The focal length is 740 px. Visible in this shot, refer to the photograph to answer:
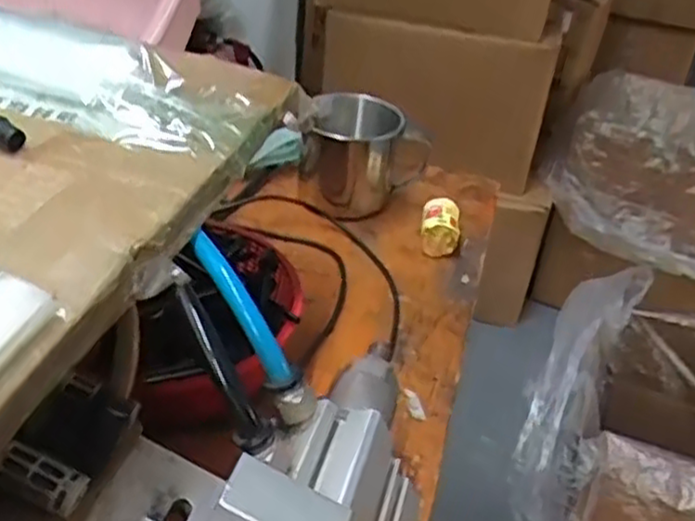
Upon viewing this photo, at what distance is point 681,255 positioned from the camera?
1451 mm

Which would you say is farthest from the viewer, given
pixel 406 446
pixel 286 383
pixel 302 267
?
pixel 302 267

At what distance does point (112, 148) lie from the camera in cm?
28.9

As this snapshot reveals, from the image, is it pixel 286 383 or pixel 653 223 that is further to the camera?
pixel 653 223

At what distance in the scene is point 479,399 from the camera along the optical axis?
57.31 inches

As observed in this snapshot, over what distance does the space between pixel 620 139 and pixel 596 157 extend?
0.06 m

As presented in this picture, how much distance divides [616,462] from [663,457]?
0.04 metres

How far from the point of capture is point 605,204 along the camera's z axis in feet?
4.89

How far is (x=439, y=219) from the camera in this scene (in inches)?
19.95

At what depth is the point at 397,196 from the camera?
1.861 feet

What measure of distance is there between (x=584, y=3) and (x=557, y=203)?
1.279 feet

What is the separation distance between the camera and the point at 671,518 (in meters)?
0.72

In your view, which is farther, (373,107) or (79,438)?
(373,107)

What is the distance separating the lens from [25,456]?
24.3 centimetres

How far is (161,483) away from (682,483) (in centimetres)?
61.3

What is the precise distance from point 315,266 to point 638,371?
66.7 cm

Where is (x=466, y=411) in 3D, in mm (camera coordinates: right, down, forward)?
(234, 296, 1463)

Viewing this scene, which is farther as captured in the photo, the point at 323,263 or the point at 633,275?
the point at 633,275

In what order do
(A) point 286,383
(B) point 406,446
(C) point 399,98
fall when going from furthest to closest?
(C) point 399,98 > (B) point 406,446 > (A) point 286,383

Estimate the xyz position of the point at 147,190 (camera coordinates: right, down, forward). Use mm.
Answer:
(-73, -25, 269)

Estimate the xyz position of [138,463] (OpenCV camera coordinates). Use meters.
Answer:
(-0.079, 0.077, 0.282)

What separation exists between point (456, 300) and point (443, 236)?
47 millimetres

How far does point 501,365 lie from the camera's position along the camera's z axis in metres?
1.45
